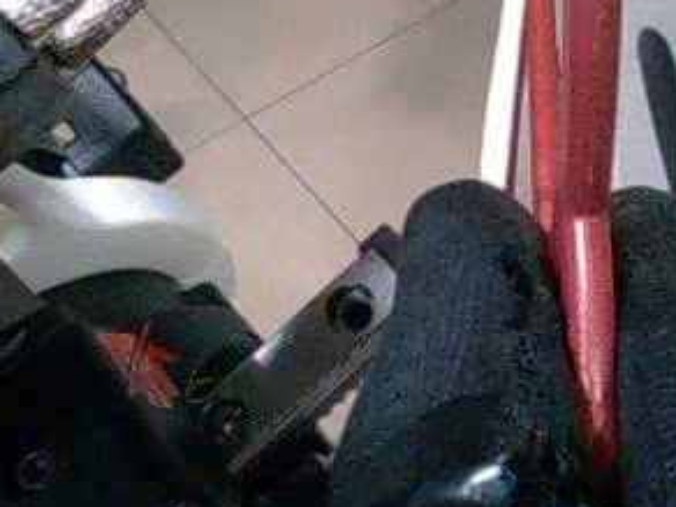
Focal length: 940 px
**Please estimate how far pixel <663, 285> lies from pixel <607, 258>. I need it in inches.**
0.2 in

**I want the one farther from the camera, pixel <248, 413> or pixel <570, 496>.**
Pixel <248, 413>

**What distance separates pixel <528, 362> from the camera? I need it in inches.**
2.6 in

